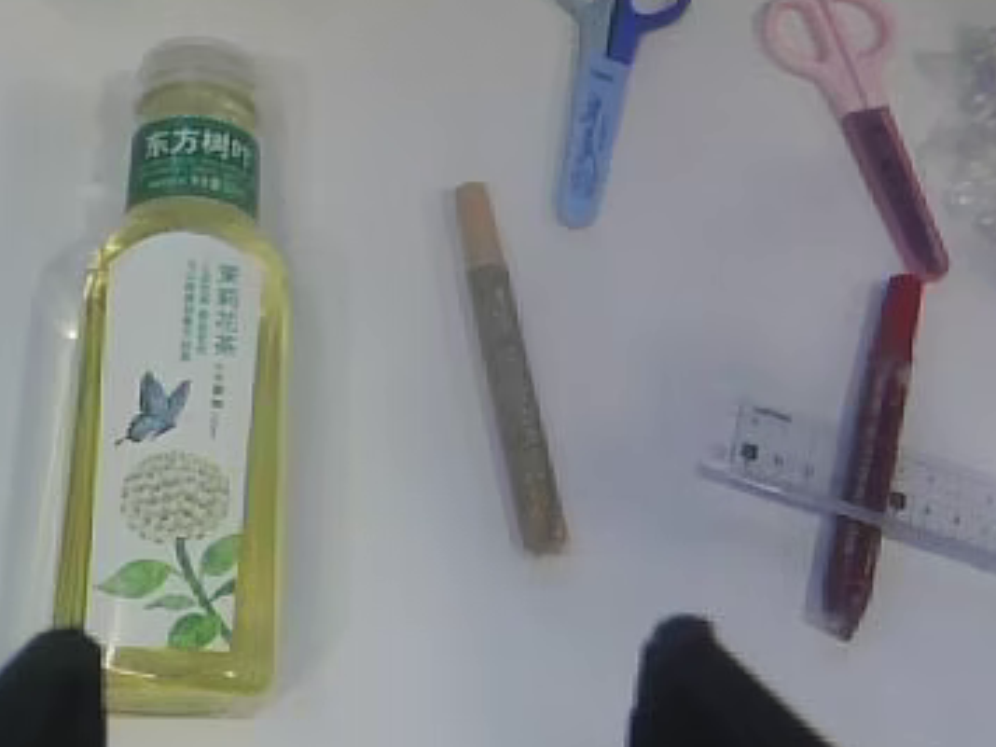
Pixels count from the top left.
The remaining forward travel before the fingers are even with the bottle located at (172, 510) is 219 mm.
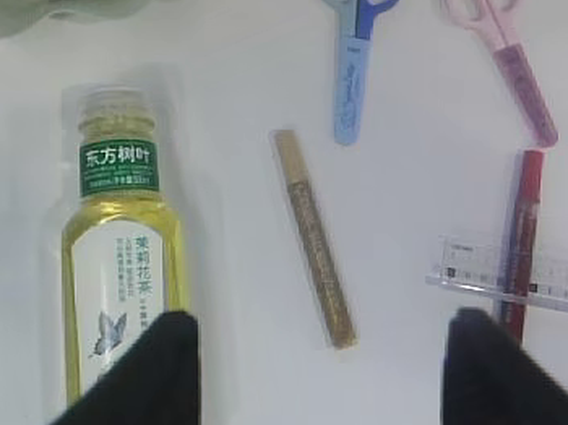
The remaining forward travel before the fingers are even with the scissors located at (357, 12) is 397 mm.
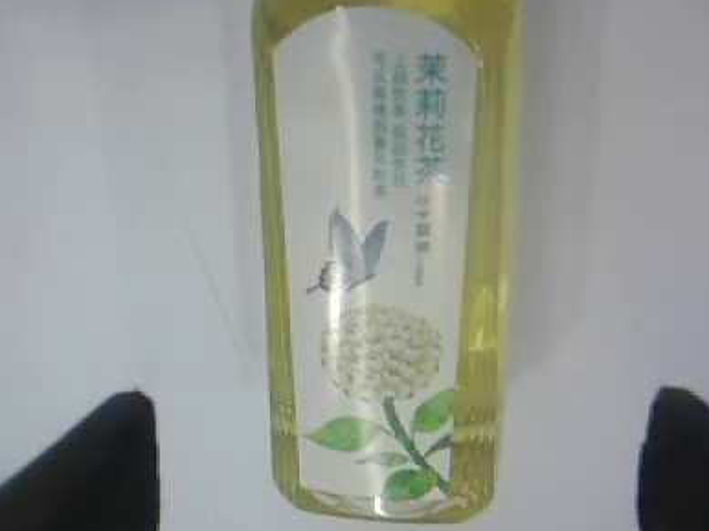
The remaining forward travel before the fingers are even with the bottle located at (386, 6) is 86 mm.
